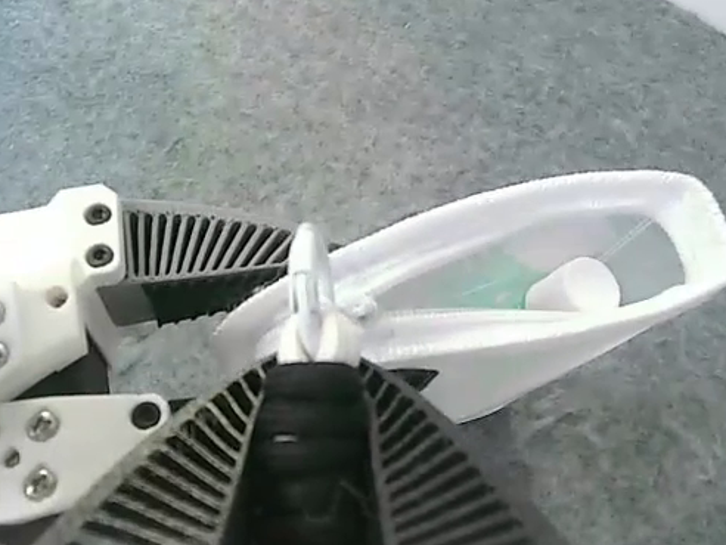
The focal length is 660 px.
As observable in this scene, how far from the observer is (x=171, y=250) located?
0.607 feet

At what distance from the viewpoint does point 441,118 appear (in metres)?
0.507

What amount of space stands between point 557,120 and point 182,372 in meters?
0.333

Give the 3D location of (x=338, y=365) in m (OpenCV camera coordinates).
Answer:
(-0.004, 0.017, 0.122)

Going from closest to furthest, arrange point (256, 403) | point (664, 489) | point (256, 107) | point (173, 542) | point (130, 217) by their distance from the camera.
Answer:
point (173, 542)
point (256, 403)
point (130, 217)
point (664, 489)
point (256, 107)

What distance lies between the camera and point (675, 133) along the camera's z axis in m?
0.510

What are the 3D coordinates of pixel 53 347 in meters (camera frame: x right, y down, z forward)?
(-0.073, 0.018, 0.158)

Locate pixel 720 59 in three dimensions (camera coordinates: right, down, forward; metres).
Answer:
(0.296, -0.176, 0.551)

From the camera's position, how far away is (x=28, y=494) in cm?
14.7

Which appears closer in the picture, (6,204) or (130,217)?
(130,217)

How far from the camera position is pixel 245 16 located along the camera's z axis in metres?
0.564

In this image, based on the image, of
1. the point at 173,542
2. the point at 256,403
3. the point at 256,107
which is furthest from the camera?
the point at 256,107

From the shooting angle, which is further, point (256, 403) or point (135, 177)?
point (135, 177)

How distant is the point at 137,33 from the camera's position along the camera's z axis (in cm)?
54.5

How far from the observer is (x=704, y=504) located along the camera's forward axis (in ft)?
1.157

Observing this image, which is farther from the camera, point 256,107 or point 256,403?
point 256,107

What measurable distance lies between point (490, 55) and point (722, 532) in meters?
0.383

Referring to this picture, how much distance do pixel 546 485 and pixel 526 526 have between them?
0.974 ft

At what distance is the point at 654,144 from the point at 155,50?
39.7cm

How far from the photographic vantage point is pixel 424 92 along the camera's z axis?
1.713 ft

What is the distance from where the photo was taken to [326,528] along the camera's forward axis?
10.8cm

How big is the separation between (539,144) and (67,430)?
421mm

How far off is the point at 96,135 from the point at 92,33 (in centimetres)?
11.6
